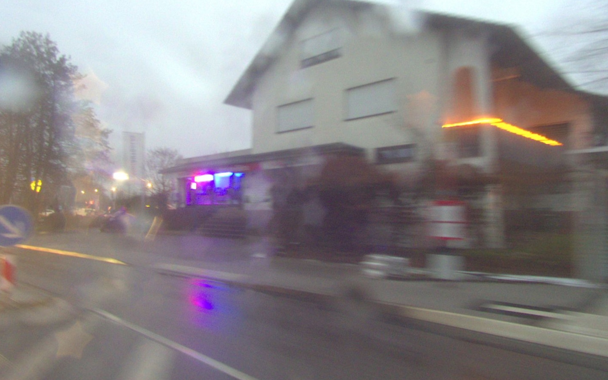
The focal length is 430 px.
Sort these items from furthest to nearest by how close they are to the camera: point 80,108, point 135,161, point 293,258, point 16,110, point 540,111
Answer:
point 80,108 > point 16,110 > point 135,161 > point 540,111 > point 293,258

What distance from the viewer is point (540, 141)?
21.7 metres

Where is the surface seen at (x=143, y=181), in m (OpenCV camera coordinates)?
(-9.65, -0.48, 25.09)

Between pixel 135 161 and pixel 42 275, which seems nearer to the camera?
pixel 42 275

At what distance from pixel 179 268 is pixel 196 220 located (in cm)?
1057

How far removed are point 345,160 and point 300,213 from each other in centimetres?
244

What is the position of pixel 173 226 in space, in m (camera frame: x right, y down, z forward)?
(-7.15, 1.94, 23.01)

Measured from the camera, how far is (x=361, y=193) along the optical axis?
41.0 ft

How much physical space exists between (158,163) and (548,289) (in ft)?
126

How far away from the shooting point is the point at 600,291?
27.3ft

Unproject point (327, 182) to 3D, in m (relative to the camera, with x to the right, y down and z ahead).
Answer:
(0.71, -0.21, 13.11)

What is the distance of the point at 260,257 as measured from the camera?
1393 centimetres

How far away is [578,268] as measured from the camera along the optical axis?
999cm

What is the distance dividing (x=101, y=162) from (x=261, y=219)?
1114 inches

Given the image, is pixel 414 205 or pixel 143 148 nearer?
pixel 414 205

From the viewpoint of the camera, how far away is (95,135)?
39006 millimetres

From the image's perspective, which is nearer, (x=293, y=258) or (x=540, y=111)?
(x=293, y=258)

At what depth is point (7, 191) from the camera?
37.3 meters

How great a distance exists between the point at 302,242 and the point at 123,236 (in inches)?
548

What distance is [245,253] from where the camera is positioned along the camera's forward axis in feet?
49.6

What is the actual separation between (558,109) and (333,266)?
1599 cm

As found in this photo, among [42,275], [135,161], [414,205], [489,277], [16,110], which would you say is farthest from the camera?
[16,110]

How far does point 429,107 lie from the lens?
16.0 m
